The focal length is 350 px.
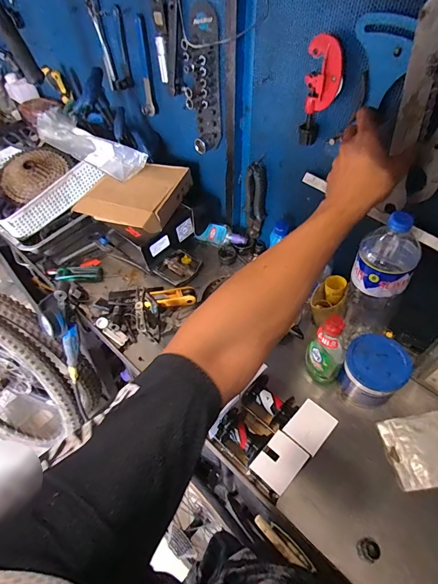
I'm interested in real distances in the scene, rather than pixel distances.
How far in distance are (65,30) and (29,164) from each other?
41.3 cm

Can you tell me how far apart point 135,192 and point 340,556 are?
76.3cm

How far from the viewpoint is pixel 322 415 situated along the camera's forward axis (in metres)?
0.551

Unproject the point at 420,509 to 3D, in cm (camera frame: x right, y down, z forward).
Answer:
(31.1, 33.5, 53.8)

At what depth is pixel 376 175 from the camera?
40.1 cm

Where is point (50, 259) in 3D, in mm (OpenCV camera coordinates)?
(-423, -81, 878)

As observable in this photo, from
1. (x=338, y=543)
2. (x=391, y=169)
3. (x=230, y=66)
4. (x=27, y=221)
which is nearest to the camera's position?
(x=391, y=169)

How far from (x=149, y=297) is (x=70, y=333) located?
215mm

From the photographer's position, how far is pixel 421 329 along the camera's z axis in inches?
27.18

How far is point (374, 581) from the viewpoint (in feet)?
1.569

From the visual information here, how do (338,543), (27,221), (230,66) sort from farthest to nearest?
(27,221) → (230,66) → (338,543)

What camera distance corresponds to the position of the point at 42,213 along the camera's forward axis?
2.741ft

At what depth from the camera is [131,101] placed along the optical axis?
2.969 ft

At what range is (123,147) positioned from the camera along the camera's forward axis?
2.695 feet

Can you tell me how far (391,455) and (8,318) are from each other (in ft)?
3.456

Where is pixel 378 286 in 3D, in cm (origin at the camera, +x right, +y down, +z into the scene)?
(25.0, -0.9, 54.8)

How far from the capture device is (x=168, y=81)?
0.720m

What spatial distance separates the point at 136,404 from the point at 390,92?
502mm

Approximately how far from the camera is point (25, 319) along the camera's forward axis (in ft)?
3.492

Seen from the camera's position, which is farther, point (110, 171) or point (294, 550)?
point (110, 171)

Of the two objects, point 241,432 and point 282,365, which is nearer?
point 241,432

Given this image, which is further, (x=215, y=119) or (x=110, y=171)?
(x=110, y=171)

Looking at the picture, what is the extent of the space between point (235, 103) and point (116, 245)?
1.482ft
